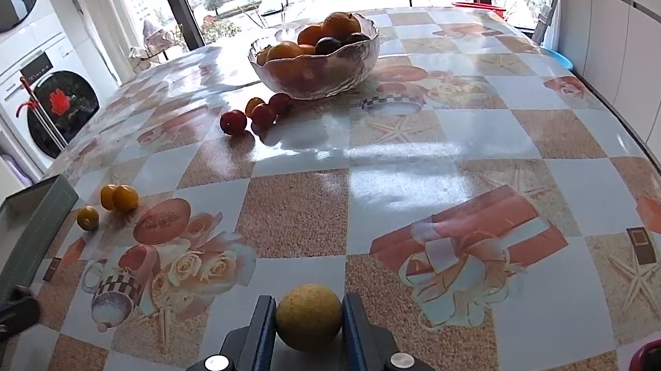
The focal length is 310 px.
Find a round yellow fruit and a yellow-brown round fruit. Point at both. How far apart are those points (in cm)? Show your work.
Round yellow fruit: at (125, 197), depth ≈ 21.1 cm
Yellow-brown round fruit: at (310, 311), depth ≈ 10.7 cm
Offset in the image plane ≈ 15.5 cm
Depth offset = 21.1 − 10.7 = 10.4 cm
Distance = √(offset in the image plane² + depth offset²) = √(15.5² + 10.4²) = 18.7 cm
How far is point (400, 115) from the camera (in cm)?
21.2
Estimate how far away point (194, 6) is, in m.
1.441
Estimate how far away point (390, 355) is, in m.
0.079
